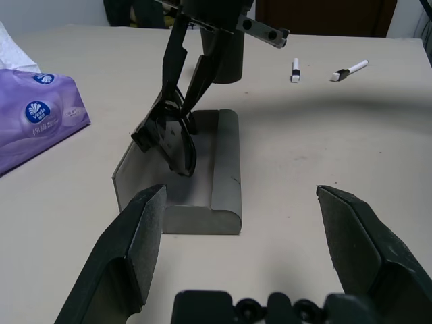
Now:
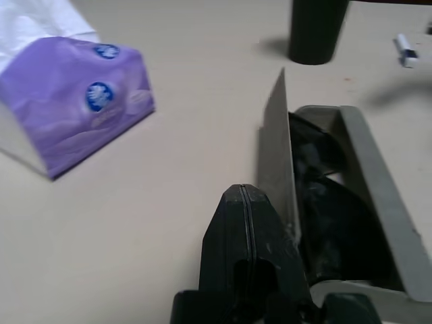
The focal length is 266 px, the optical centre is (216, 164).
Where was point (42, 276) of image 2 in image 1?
out of view
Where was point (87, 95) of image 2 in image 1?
[26, 111]
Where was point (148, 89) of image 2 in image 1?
[83, 106]
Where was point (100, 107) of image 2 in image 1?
[38, 120]
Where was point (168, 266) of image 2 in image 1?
[78, 220]
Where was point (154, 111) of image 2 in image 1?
[89, 124]
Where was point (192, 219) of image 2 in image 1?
[102, 192]
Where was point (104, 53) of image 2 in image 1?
[42, 80]
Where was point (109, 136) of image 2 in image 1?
[48, 142]
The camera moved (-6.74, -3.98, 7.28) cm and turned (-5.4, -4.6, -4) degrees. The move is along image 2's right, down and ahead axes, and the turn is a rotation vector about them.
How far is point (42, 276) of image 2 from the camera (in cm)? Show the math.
In image 1: out of view, so can't triangulate
Estimated depth ≈ 14.6 cm
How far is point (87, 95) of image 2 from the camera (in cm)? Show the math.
In image 1: (26, 111)
Lens distortion: small
Corrected for the turn = (26, 111) rotated by (5.4, 4.6, 4) degrees = (57, 76)
Disparity in x = 57 - 87 = -30 px
Pixels from centre = 57 - 216 = -159 px
Depth = (focal length * move right - pixels from centre * move ahead) / disparity = (266 * (-6.74) - (-159) * 7.28) / (-30) = (-1792.84 - (-1157.52)) / (-30) = -635.32 / (-30) = 21.2 cm
